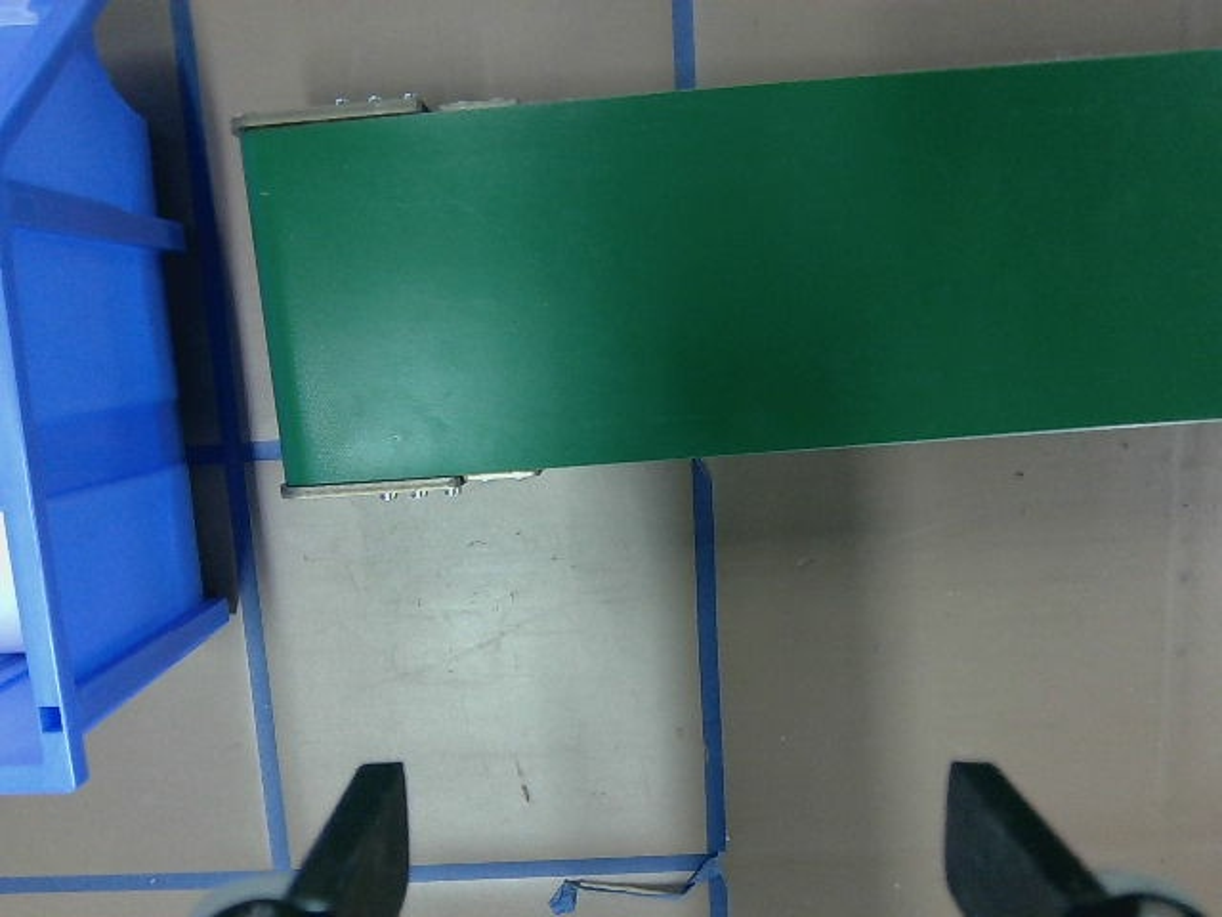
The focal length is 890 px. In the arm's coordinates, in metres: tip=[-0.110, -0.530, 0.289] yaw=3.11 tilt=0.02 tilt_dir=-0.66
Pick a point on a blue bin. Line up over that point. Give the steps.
Blue bin: pixel (104, 606)
Going straight down, the gripper lands at: (654, 515)
Error right in the picture: about -0.235 m
Error up in the picture: about -0.019 m
Picture right, in the arm's axes = (cos(yaw), sin(yaw)) = (cos(3.11), sin(3.11)) = (-1.000, 0.032)
Picture up, in the arm's axes = (-sin(yaw), cos(yaw)) = (-0.032, -1.000)
Move = error right * picture right + error up * picture up = -0.235 * (-1.000, 0.032) + (-0.019) * (-0.032, -1.000) = (0.236, 0.011) m
Target = tip + move = (-0.110, -0.530) + (0.236, 0.011) = (0.126, -0.519) m
Distance to move = sqrt(0.236^2 + 0.011^2) = 0.236 m
Lined up before the move (within 0.02 m)? 0.236 >= 0.02, so no
